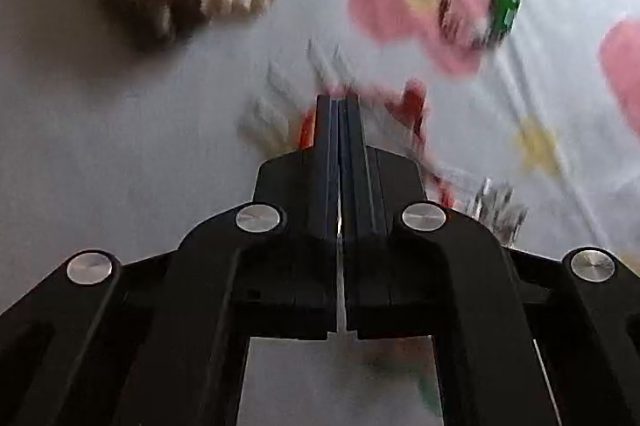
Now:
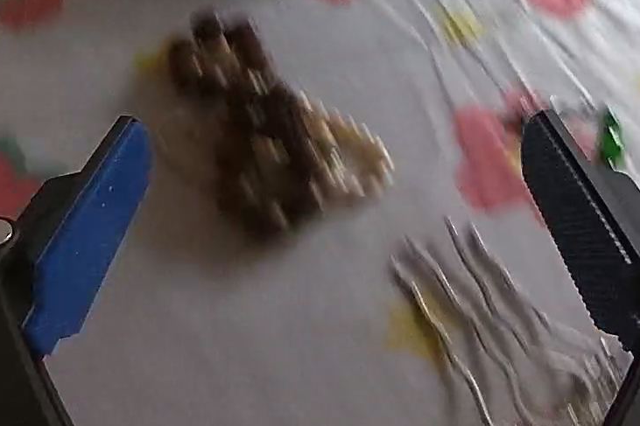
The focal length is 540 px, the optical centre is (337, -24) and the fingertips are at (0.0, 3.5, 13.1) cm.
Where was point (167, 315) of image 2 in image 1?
[42, 128]
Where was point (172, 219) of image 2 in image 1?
[52, 25]
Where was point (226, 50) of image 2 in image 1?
out of view
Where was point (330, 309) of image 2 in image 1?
[210, 124]
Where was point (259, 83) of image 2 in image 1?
out of view
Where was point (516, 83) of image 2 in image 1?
out of view
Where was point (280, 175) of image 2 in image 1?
out of view
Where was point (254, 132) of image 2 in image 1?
out of view
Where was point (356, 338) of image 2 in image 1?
[234, 155]
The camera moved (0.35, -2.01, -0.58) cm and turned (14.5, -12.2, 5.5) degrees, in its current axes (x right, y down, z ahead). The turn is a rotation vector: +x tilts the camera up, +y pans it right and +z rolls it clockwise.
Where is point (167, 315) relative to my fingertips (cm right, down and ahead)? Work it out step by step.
In image 1: (42, 128)
Lens distortion: too large to triangulate
Depth by eye ≈ 13.3 cm
Right of the camera ≈ -5.1 cm
Down from the camera ≈ 10.2 cm
Offset = (right, down, depth) − fingertips = (-5.1, 10.2, 13.3) − (0.0, 3.5, 13.1) = (-5.1, 6.7, 0.2) cm
Is that point where the fingertips would close? no
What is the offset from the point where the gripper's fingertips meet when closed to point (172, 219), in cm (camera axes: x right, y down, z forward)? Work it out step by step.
In image 1: (52, 25)
Lens distortion: too large to triangulate
Depth by eye ≈ 15.8 cm
Right of the camera ≈ -5.4 cm
Down from the camera ≈ 8.0 cm
Offset = (right, down, depth) − fingertips = (-5.4, 8.0, 15.8) − (0.0, 3.5, 13.1) = (-5.4, 4.5, 2.7) cm
Is that point where the fingertips would close? no
